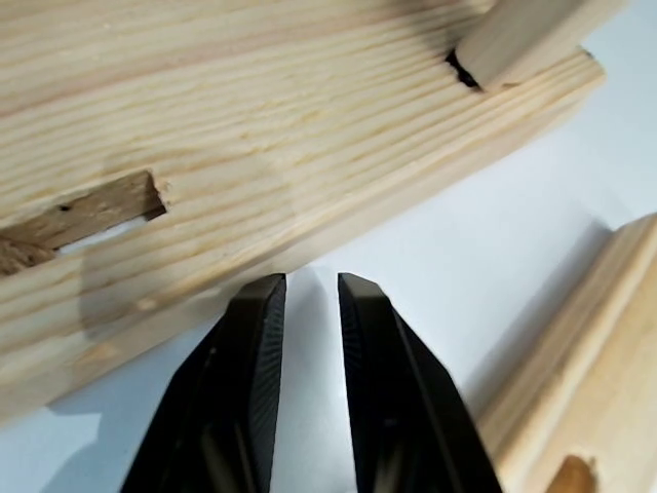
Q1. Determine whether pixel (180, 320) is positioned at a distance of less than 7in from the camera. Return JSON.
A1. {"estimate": true}

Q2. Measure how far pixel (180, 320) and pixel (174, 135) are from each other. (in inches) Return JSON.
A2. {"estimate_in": 2.3}

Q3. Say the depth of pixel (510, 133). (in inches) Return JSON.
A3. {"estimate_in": 5.5}

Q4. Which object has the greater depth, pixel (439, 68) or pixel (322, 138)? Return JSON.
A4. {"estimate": "pixel (439, 68)"}

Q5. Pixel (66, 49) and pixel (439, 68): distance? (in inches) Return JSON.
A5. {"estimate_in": 5.5}

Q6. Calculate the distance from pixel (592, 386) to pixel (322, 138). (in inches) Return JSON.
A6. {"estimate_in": 4.8}

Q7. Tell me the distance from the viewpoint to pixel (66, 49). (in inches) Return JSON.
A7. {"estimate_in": 4.1}

